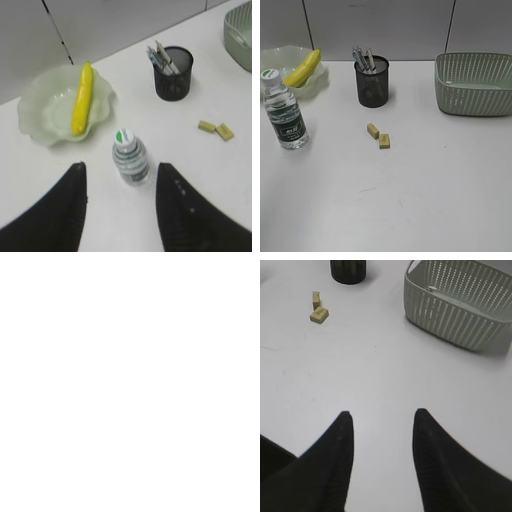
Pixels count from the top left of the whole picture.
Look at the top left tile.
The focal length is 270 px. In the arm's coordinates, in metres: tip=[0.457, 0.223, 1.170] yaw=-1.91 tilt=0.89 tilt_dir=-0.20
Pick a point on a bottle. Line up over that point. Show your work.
Bottle: at (131, 158)
Going straight down, the gripper lands at: (154, 245)
Error right in the picture: about -0.023 m
Error up in the picture: about 0.114 m
Picture right, in the arm's axes = (cos(yaw), sin(yaw)) = (cos(-1.91), sin(-1.91)) = (-0.333, -0.943)
Picture up, in the arm's axes = (-sin(yaw), cos(yaw)) = (0.943, -0.333)
Move = error right * picture right + error up * picture up = -0.023 * (-0.333, -0.943) + 0.114 * (0.943, -0.333) = (0.115, -0.016) m
New position = tip + move = (0.457, 0.223) + (0.115, -0.016) = (0.572, 0.207) m
Distance to move = sqrt(0.115^2 + (-0.016)^2) = 0.116 m
Lined up already (within 0.02 m)? 0.116 >= 0.02, so no
